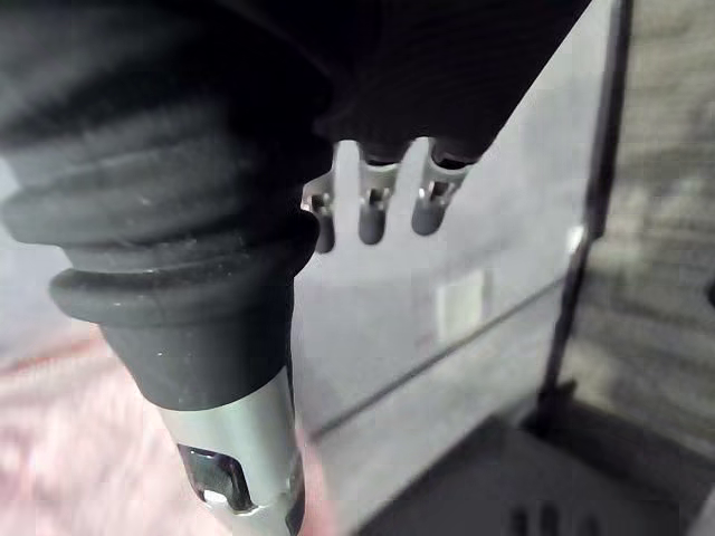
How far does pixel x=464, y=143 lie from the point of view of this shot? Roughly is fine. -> 4 inches
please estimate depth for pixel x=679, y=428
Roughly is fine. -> 25 inches
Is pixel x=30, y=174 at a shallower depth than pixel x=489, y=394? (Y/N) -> Y
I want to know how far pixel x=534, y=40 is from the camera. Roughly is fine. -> 2 inches
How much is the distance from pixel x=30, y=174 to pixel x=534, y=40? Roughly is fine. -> 3 inches
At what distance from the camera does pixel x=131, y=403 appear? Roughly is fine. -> 10 inches
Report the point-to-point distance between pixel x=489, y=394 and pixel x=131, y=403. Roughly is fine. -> 25 inches
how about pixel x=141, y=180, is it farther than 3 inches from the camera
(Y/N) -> N
